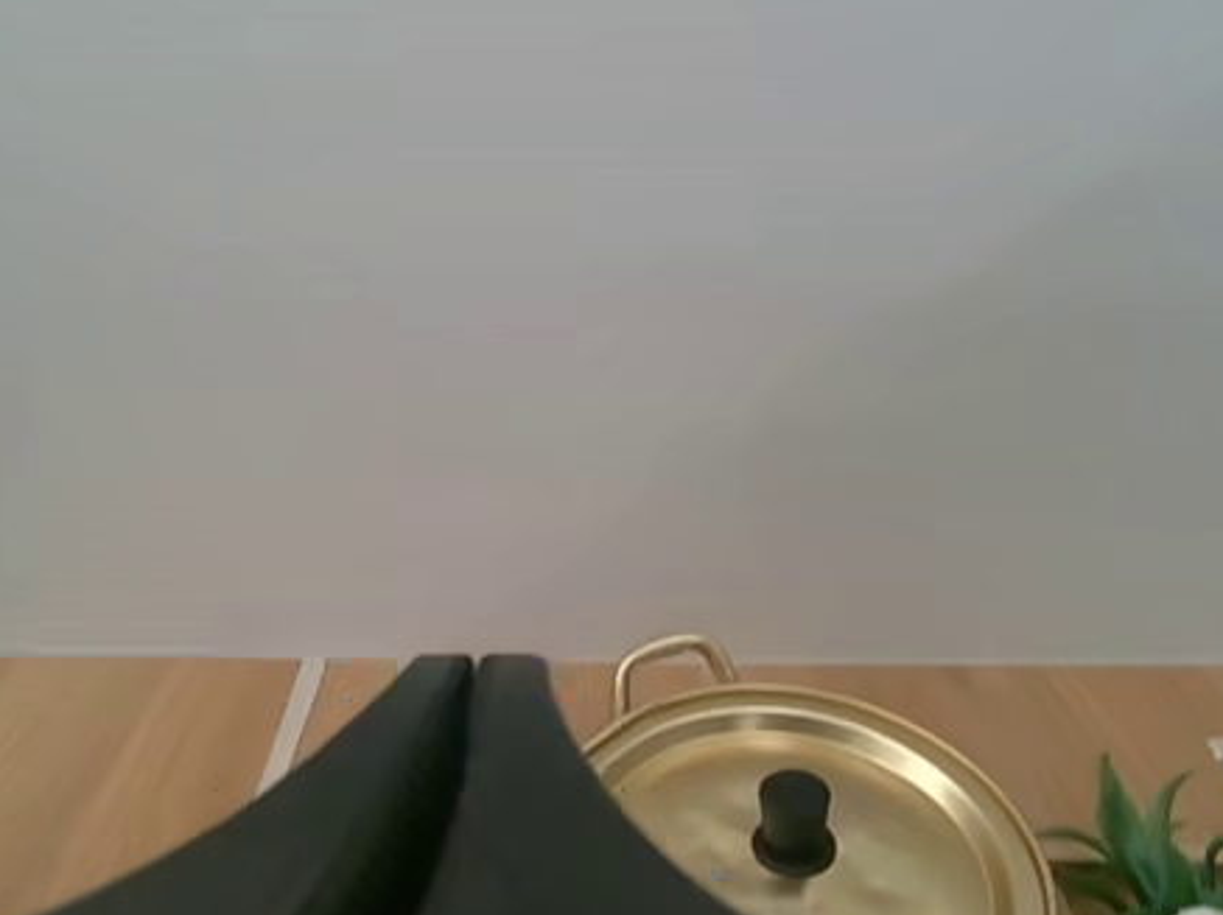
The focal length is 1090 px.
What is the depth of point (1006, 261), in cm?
47.9
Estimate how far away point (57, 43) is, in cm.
44.2
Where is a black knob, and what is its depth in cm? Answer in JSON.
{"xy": [796, 846], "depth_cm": 35.2}
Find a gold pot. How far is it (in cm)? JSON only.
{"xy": [877, 854], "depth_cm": 36.3}
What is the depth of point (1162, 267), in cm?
47.9
